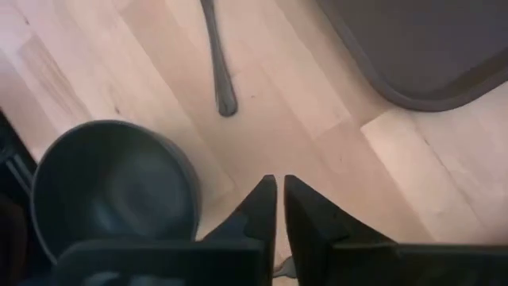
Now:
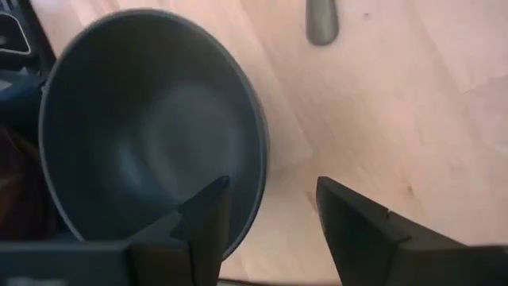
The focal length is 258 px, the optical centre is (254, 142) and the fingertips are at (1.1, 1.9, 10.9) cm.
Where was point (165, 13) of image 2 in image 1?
[121, 122]
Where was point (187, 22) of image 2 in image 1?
[135, 126]
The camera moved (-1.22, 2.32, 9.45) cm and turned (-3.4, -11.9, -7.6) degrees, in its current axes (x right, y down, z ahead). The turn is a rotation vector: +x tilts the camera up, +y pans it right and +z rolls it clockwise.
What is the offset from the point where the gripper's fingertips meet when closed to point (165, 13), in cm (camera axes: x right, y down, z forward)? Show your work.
In image 1: (121, 122)
Lens distortion: small
Without the rotation = (121, 122) rotated by (3.4, 11.9, 7.6) degrees = (187, 96)
Parallax in y = 96 - 13 = 83 px
Pixels from centre = 96 - 142 = -46 px
Depth = (focal length * move down - pixels from centre * move ahead) / parallax = (258 * 2.32 - (-46) * 9.45) / 83 = (598.56 - (-434.7)) / 83 = 1033.26 / 83 = 12.4 cm
Right of the camera = (x - centre x) * depth / focal length = (165 - 254) * 12.4 / 258 = -4.3 cm
Down from the camera = (y - centre y) * depth / focal length = (13 - 142) * 12.4 / 258 = -6.2 cm
Offset = (right, down, depth) - fingertips = (-4.3, -6.2, 12.4) - (1.1, 1.9, 10.9) = (-5.4, -8.1, 1.5) cm
Is that point where the fingertips would close? no
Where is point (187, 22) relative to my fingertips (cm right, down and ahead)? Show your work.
In image 1: (135, 126)
Lens distortion: small
Without the rotation = (135, 126) rotated by (3.4, 11.9, 7.6) degrees = (198, 101)
Parallax in y = 101 - 22 = 79 px
Pixels from centre = 101 - 142 = -41 px
Depth = (focal length * move down - pixels from centre * move ahead) / parallax = (258 * 2.32 - (-41) * 9.45) / 79 = (598.56 - (-387.45)) / 79 = 986.01 / 79 = 12.5 cm
Right of the camera = (x - centre x) * depth / focal length = (187 - 254) * 12.5 / 258 = -3.2 cm
Down from the camera = (y - centre y) * depth / focal length = (22 - 142) * 12.5 / 258 = -5.8 cm
Offset = (right, down, depth) - fingertips = (-3.2, -5.8, 12.5) - (1.1, 1.9, 10.9) = (-4.3, -7.7, 1.6) cm
Is that point where the fingertips would close? no
